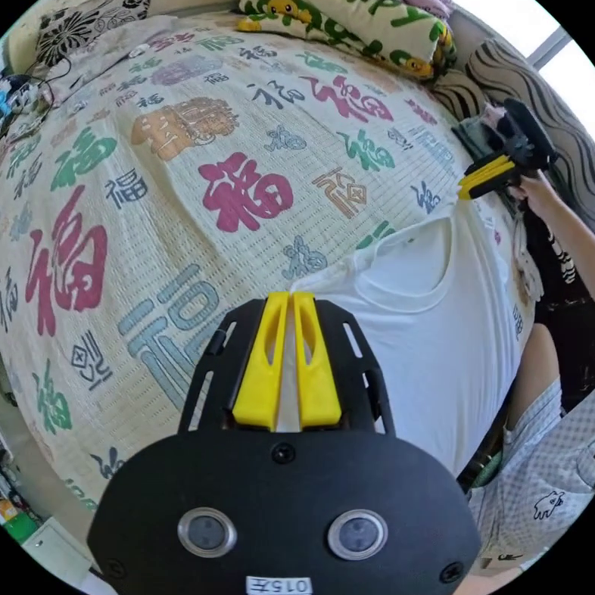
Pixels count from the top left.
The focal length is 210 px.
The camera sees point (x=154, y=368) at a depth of 20.8 centimeters.
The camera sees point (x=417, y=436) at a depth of 28.1 centimeters.
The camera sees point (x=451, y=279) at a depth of 34.3 centimeters.
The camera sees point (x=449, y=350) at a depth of 31.8 centimeters.
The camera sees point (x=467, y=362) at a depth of 32.0 centimeters.
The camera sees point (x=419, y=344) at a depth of 30.5 centimeters.
